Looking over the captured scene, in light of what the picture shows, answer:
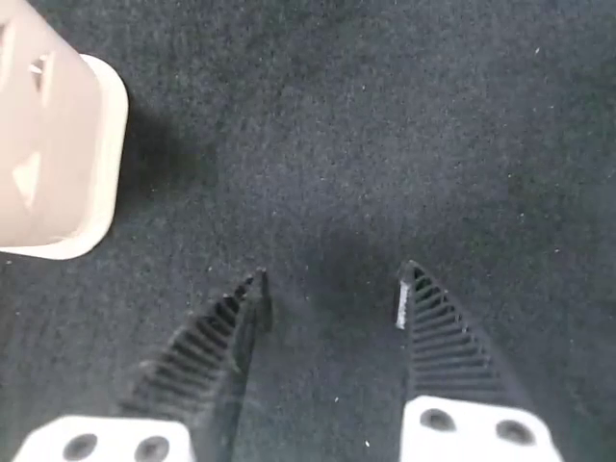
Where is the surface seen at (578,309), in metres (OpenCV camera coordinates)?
(0.103, 0.032, 0.163)

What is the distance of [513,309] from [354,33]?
0.12 m

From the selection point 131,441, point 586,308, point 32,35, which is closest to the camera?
point 131,441

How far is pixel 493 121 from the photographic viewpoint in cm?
16.5

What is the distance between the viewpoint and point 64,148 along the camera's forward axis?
13.8 cm

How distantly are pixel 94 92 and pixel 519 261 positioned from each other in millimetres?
165

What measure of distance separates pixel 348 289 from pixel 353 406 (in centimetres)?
4.3

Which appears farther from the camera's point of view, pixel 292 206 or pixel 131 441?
pixel 292 206

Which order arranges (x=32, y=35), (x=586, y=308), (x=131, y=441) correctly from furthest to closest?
1. (x=586, y=308)
2. (x=32, y=35)
3. (x=131, y=441)

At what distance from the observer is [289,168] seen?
0.17 metres

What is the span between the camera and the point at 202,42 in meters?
0.17

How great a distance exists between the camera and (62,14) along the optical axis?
0.17 meters

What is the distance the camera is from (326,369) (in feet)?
0.54

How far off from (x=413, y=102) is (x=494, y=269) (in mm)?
70

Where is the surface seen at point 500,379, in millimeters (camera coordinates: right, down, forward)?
(39, 31, 87)

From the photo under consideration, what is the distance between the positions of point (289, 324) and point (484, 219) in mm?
84

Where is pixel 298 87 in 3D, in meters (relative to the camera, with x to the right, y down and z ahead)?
(-0.001, -0.053, 0.168)

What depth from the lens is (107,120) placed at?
0.16 metres

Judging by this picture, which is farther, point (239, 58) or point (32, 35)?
point (239, 58)

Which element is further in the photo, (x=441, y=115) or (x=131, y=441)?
(x=441, y=115)

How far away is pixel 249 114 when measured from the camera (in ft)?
0.55

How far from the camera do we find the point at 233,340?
0.345 feet

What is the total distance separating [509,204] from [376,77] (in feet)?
0.23
